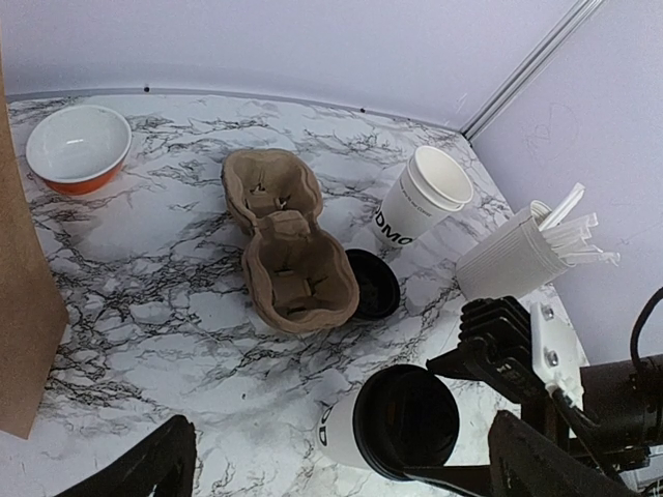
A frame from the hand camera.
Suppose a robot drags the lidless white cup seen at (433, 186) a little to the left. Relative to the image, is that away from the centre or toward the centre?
toward the centre
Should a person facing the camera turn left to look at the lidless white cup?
yes
